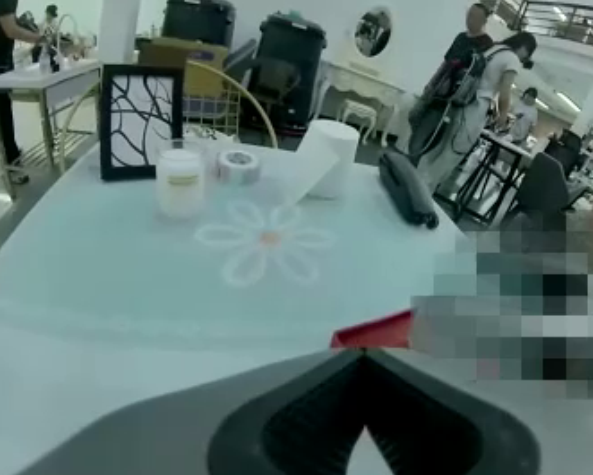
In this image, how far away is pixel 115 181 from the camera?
33.0cm

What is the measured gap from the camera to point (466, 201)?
6.663 ft

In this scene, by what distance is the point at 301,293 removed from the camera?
0.860ft

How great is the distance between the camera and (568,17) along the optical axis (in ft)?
6.521

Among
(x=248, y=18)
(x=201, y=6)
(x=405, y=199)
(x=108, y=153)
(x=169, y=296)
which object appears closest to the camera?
(x=169, y=296)

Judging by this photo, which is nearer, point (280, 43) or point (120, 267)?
point (120, 267)

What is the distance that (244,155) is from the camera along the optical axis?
15.99 inches

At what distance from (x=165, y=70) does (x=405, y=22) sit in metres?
3.200

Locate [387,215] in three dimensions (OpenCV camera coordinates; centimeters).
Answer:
(14.2, -3.3, 40.4)

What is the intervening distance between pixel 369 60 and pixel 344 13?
57.3 centimetres

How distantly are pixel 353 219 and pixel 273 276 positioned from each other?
0.533ft

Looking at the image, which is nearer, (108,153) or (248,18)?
(108,153)

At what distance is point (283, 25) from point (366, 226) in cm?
219.4

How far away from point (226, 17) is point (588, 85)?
15.170 feet

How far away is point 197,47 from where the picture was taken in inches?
68.11

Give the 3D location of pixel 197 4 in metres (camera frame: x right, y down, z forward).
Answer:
(-0.845, -1.732, 1.665)

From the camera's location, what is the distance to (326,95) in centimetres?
258.5

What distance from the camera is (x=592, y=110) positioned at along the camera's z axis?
2.110 m

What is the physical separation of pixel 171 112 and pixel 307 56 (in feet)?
6.845

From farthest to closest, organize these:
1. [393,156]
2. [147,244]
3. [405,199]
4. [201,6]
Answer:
[201,6], [393,156], [405,199], [147,244]

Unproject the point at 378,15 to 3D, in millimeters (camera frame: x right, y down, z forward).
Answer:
(767, -2365, 2241)

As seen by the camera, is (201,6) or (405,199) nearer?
(405,199)

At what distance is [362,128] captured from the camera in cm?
279.4
